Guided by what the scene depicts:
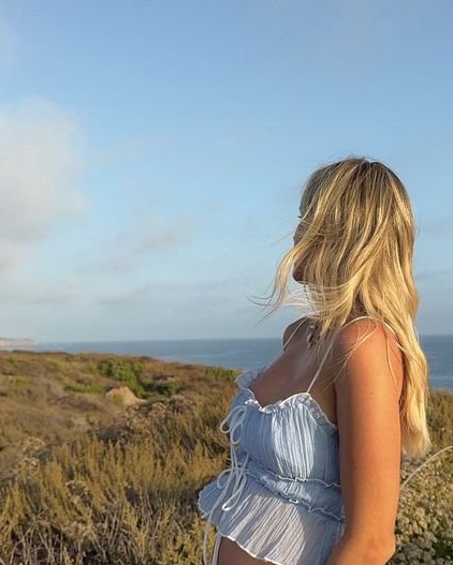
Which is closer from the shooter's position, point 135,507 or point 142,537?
point 142,537

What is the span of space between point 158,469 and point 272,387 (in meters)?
3.75

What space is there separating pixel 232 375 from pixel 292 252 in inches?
750

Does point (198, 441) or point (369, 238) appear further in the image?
point (198, 441)

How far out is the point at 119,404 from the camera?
1664 cm

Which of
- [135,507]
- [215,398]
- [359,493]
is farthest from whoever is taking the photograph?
[215,398]

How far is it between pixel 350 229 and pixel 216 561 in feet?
2.74

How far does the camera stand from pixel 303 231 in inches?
61.5

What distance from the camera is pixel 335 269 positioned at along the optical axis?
4.76 ft

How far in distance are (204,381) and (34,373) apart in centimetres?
564

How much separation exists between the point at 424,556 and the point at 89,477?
8.18ft

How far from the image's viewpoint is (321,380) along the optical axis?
139cm

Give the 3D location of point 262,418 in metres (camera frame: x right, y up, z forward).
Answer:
(0.08, -0.29, 1.45)

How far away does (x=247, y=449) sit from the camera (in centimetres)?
150

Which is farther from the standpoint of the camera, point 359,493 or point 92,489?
point 92,489

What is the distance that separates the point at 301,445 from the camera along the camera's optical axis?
4.54 feet

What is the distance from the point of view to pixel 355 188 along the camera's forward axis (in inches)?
58.6

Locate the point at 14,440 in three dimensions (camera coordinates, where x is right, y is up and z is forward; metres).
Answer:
(-3.30, -2.48, 11.02)

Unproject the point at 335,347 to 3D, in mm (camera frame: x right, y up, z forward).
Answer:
(217, -131, 1365)

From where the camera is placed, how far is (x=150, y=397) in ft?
66.2

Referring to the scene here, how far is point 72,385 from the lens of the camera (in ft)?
68.7

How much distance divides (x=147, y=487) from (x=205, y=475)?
69 centimetres

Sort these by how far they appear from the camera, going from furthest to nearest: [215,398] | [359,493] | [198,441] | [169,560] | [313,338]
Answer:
[215,398]
[198,441]
[169,560]
[313,338]
[359,493]
